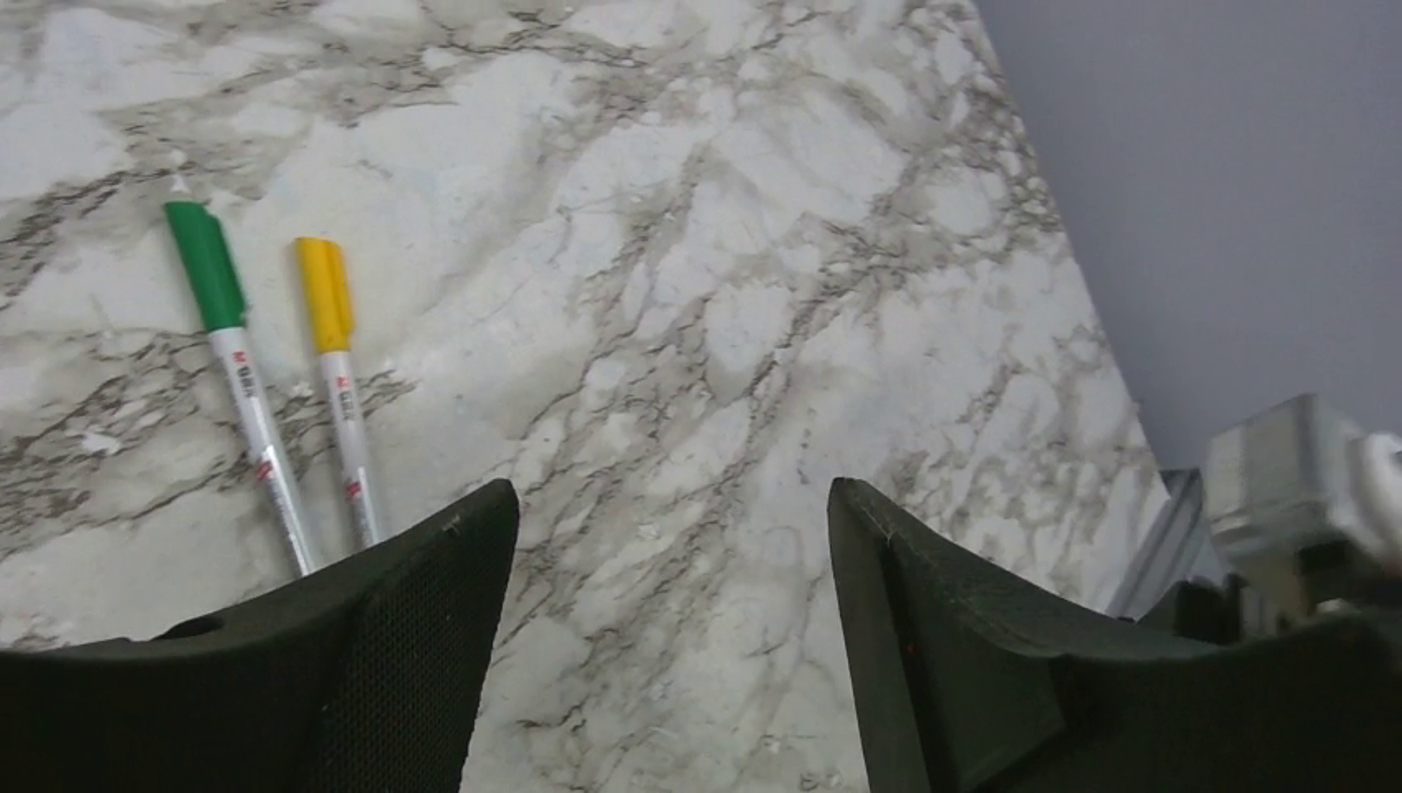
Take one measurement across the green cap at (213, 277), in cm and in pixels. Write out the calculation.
True size ~ 4.0 cm
Endpoints: (186, 202), (230, 325)
Apparent size = sqrt((230 - 186)**2 + (325 - 202)**2) = 131 px
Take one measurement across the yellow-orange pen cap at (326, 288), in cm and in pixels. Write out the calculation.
True size ~ 3.9 cm
Endpoints: (316, 238), (338, 348)
Apparent size = sqrt((338 - 316)**2 + (348 - 238)**2) = 112 px
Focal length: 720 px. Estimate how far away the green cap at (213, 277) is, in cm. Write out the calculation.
Depth = focal length * true size / apparent size = 720 * 4.0 / 131 = 22.0 cm
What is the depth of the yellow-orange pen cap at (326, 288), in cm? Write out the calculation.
Depth = focal length * true size / apparent size = 720 * 3.9 / 112 = 25.1 cm
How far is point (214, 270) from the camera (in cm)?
22.4
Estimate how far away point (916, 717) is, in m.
0.092
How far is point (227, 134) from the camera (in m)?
0.241
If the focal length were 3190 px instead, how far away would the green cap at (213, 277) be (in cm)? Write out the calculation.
Depth = focal length * true size / apparent size = 3190 * 4.0 / 131 = 97.4 cm
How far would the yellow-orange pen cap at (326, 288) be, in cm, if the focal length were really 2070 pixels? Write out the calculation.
Depth = focal length * true size / apparent size = 2070 * 3.9 / 112 = 72.1 cm
